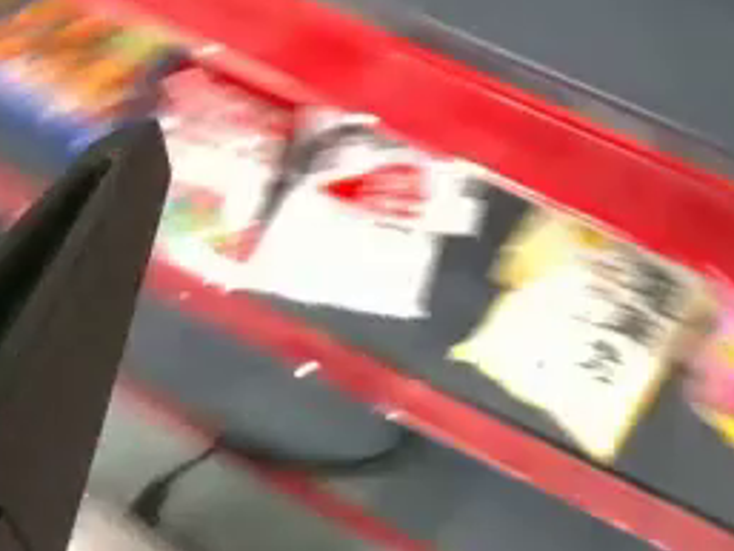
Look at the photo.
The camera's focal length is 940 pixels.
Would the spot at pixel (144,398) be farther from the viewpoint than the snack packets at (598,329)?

yes

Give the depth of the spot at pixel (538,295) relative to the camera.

roughly 27.9 in

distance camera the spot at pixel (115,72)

roughly 31.6 in

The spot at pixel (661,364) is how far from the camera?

roughly 27.2 in

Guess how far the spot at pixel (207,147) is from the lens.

roughly 30.2 in

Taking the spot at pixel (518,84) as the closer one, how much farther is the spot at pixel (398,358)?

roughly 15.9 in

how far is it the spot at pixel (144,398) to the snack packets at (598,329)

roughly 26.5 in

